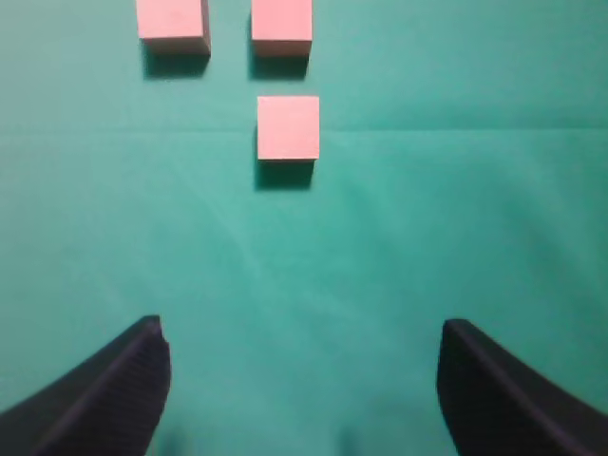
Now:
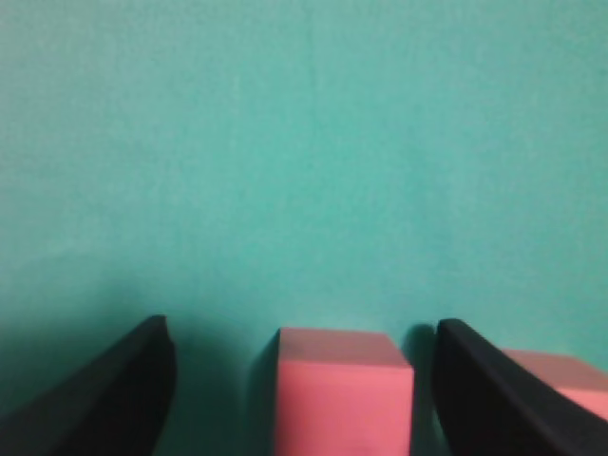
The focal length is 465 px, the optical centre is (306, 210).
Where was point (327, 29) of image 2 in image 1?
out of view
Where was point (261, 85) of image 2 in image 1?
out of view
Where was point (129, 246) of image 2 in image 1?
out of view
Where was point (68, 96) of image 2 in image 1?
out of view
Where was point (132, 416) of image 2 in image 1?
on the gripper
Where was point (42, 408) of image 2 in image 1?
on the gripper
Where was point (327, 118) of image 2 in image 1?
out of view
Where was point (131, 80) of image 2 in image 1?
out of view
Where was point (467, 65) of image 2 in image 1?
out of view
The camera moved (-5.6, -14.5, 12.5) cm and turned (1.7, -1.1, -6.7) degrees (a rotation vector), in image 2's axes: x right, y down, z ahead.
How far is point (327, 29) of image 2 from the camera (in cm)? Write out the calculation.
Match in image 1: out of view, so can't triangulate
Estimated depth ≈ 13.3 cm
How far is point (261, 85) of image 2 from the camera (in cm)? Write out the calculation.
Match in image 1: out of view, so can't triangulate
Estimated depth ≈ 13.2 cm
